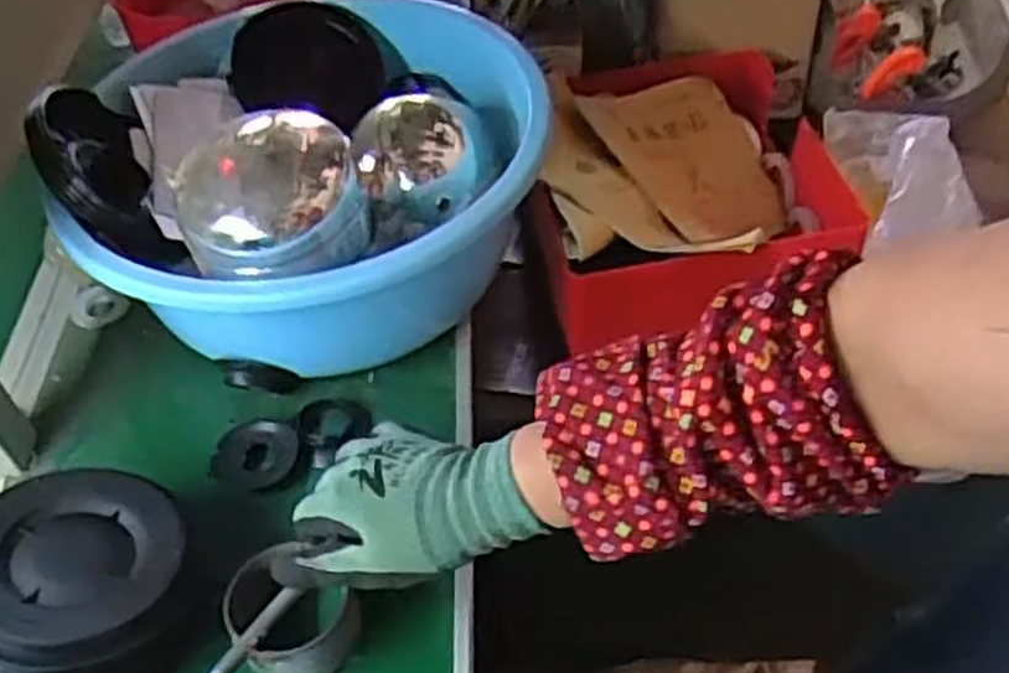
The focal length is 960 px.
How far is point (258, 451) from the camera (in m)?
0.704
